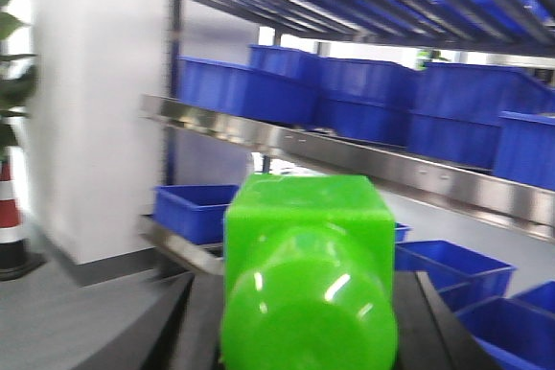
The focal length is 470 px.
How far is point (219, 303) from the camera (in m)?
0.104
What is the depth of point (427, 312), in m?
0.101
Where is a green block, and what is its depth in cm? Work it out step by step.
Position in the image: (309, 278)
Endpoints: (224, 297), (391, 297)
Size in the image = 391 − 224 = 167 px
Actual size ≈ 3.1 cm
Depth = focal length × actual size ÷ size in the image = 470 × 3.1 ÷ 167 = 8.7 cm
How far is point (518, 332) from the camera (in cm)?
142.0
